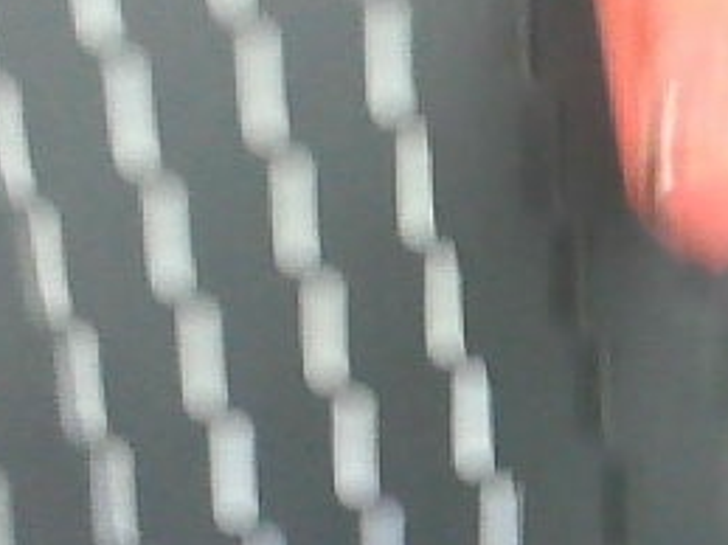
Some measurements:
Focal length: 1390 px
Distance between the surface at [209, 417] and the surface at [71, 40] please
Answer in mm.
46

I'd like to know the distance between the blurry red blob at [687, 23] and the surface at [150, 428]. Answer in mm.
80

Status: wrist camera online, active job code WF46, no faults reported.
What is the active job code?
WF46

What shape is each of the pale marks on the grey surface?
an oblong with rounded ends

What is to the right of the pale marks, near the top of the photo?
A shiny red object with a rounded tip is to the right of the pale marks.

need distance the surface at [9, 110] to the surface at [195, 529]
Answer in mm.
53

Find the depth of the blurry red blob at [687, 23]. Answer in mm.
129

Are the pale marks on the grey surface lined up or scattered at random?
lined up in slanted rows

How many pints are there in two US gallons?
There are 16 pints in two US gallons.

